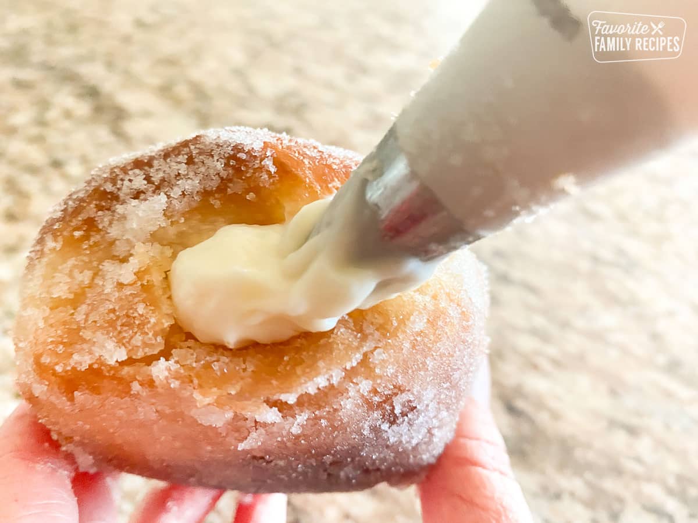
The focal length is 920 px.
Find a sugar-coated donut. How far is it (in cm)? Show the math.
Position in the image: (220, 389)
Edge pixels: (28, 271), (460, 403)
Apparent size = sqrt((460 - 28)**2 + (403 - 271)**2) = 452 px
Actual size ~ 8.1 cm
Distance = focal length * actual size / apparent size = 920 * 8.1 / 452 = 16.5 cm
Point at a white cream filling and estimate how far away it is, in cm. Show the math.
Position in the image: (278, 282)
Edge pixels: (171, 292), (433, 267)
Apparent size = sqrt((433 - 171)**2 + (292 - 267)**2) = 263 px
Actual size ~ 4.5 cm
Distance = focal length * actual size / apparent size = 920 * 4.5 / 263 = 15.7 cm
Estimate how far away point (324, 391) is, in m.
0.161
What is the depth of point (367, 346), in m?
0.166
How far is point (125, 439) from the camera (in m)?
0.158
